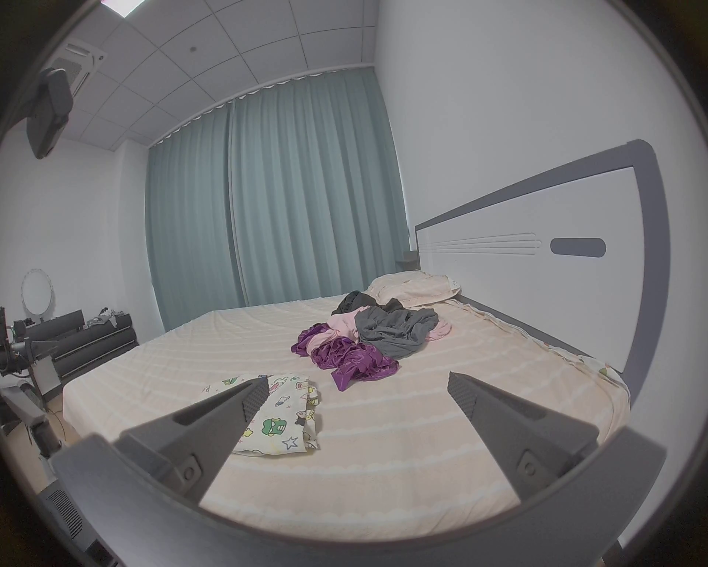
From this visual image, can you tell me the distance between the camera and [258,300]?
6.085 feet

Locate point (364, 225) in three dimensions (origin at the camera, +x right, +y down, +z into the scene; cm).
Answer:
(10.6, -55.3, 177.6)

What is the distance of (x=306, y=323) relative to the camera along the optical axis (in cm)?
94.7

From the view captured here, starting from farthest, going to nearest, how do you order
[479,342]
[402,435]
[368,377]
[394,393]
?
[479,342] → [368,377] → [394,393] → [402,435]

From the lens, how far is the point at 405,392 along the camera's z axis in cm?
37.8

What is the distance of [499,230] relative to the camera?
54.0cm

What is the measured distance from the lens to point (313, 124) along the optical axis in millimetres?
1583

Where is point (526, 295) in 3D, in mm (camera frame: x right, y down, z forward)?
(523, 36, 454)

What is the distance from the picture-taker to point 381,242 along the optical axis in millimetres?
1832

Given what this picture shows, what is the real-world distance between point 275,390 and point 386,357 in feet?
0.969

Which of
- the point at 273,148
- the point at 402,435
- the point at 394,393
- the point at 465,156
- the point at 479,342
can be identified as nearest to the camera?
the point at 402,435

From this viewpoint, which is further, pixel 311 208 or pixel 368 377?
pixel 311 208

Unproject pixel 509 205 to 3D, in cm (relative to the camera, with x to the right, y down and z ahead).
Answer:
(48.8, -24.6, 46.8)

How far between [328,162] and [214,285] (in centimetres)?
175.4

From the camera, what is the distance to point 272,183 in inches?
66.16

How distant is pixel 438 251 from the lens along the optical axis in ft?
3.629

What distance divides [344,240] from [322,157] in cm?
86.0

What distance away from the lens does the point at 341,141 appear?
1637 millimetres

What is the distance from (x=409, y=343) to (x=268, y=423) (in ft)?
1.348

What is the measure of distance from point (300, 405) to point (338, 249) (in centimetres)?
154.3

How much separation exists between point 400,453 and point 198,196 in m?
2.653

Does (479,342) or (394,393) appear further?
(479,342)

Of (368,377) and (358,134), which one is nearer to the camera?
(368,377)
